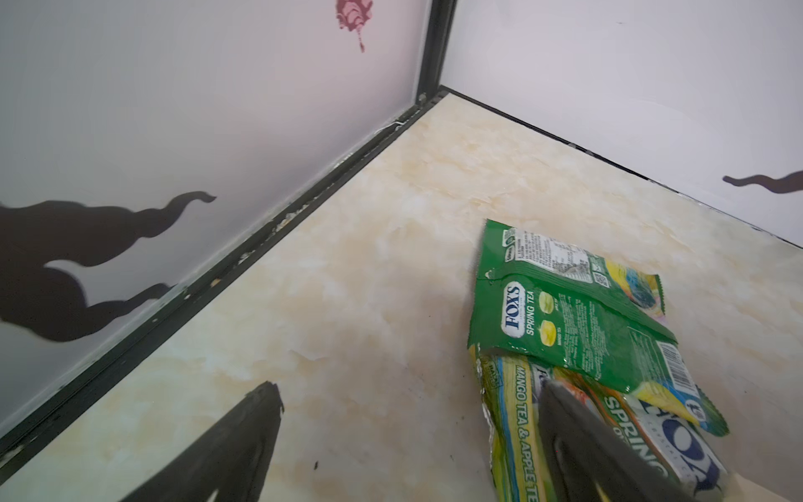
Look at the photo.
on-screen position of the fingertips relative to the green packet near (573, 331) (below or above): below
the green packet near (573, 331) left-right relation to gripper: right
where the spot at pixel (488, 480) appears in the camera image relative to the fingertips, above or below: below
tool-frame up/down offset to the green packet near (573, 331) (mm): down 56
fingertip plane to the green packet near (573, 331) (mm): 87
